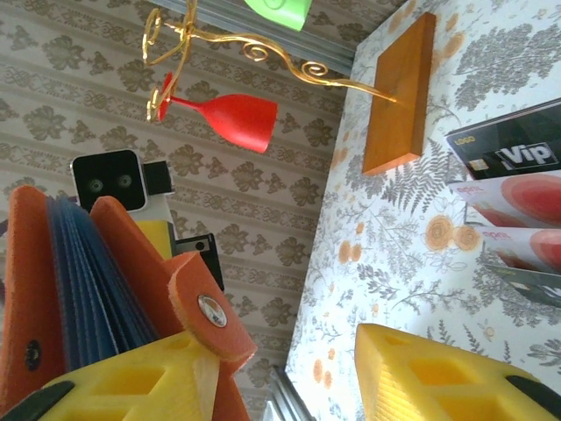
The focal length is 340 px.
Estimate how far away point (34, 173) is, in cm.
64.9
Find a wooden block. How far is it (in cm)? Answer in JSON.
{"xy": [396, 129], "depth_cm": 47.5}
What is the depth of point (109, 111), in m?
0.683
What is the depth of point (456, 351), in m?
0.072
